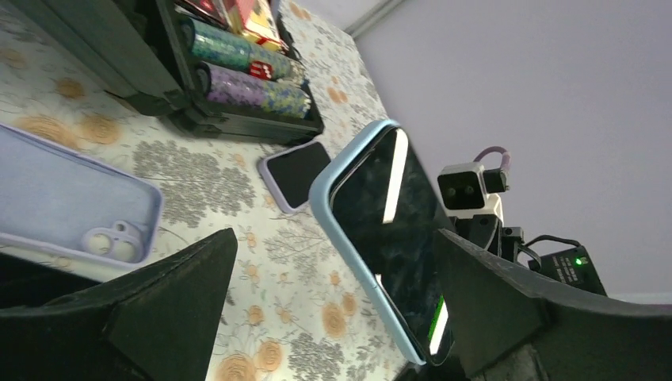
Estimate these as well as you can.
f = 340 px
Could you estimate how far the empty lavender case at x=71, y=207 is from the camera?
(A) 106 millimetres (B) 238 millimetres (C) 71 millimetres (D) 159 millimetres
B
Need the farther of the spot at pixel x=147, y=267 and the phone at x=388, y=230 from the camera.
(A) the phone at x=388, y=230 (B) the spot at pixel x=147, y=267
A
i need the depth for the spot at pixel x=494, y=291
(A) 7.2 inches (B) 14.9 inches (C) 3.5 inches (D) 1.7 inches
C
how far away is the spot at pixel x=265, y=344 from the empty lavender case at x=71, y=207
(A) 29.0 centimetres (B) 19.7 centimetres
B
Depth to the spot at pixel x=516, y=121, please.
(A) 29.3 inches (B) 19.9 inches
A
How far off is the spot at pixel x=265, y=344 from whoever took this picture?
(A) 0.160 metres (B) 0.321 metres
B
